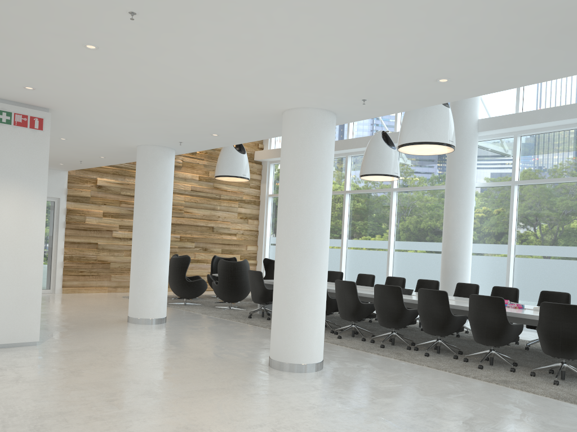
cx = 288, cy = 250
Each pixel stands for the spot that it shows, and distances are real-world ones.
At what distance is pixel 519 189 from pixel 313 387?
8.05 metres

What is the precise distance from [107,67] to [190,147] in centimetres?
381

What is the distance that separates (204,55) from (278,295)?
281 centimetres

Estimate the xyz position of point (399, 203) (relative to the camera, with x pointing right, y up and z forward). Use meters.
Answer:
(2.95, 1.26, 13.31)

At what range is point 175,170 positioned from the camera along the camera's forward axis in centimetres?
1457

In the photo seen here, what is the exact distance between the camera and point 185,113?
21.0 ft

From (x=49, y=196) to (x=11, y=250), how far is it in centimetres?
667

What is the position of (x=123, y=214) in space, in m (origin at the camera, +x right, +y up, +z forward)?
(-4.48, 0.98, 13.59)

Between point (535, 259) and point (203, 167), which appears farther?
point (203, 167)

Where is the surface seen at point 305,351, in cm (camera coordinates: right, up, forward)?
(20, -119, 585)

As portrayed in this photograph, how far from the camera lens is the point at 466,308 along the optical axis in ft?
23.9

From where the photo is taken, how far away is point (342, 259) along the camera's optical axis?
47.1 ft

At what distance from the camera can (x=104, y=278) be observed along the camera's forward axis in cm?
1330

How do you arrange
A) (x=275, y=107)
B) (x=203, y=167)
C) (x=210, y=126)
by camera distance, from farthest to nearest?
(x=203, y=167)
(x=210, y=126)
(x=275, y=107)

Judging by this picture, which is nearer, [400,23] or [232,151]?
[400,23]

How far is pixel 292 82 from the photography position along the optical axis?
4.97 meters

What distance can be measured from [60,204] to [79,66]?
853cm

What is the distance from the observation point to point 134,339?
23.9 ft

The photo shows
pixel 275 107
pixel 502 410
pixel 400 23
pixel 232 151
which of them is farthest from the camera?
pixel 232 151

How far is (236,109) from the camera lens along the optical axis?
6.09m

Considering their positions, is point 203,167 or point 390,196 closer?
point 390,196

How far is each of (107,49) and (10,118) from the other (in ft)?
8.64

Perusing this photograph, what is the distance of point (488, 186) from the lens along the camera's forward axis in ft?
37.7
